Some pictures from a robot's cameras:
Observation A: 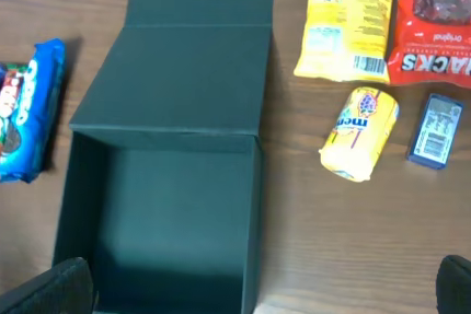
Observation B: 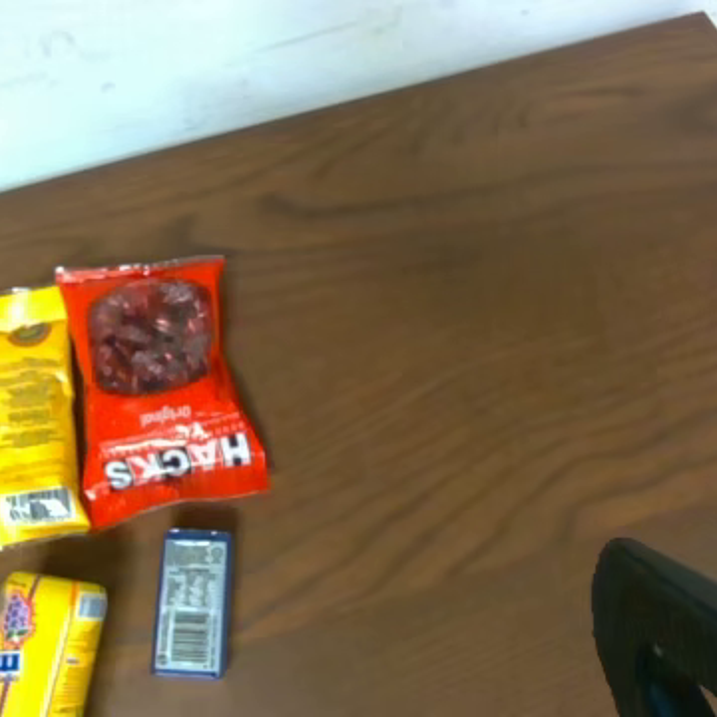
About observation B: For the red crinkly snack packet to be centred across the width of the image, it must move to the right.
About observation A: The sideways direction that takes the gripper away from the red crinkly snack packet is left.
